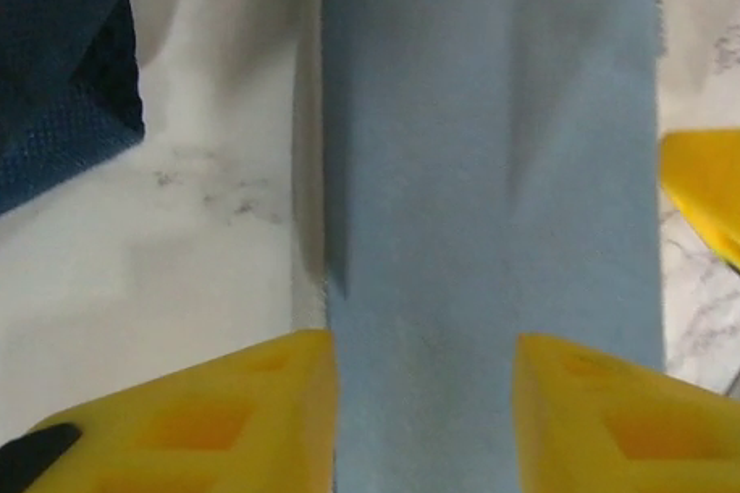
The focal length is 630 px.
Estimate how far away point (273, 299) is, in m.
0.121
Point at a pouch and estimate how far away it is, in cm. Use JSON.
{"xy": [487, 107], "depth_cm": 11.1}
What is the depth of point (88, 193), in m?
0.102
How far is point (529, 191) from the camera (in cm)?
11.7
